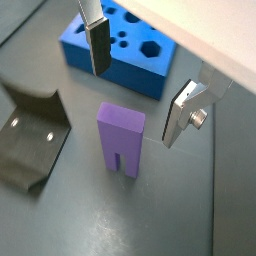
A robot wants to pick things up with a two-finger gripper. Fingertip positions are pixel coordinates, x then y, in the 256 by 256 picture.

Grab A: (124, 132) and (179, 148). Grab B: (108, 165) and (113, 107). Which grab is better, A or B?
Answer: B

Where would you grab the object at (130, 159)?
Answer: [[94, 120], [152, 153]]

